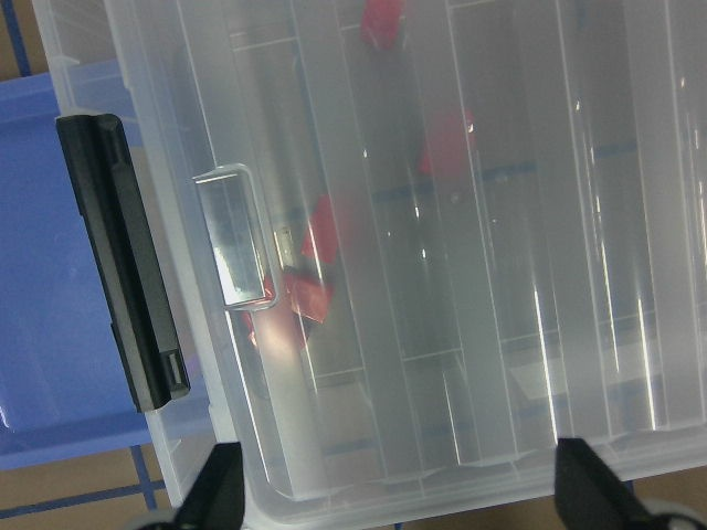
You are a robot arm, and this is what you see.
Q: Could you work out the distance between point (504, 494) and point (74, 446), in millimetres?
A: 382mm
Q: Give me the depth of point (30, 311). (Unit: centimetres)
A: 46.7cm
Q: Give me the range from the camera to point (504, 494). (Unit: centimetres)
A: 30.5cm
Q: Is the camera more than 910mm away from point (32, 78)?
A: no
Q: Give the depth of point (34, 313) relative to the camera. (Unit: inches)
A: 18.4in
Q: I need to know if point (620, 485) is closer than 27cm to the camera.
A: yes
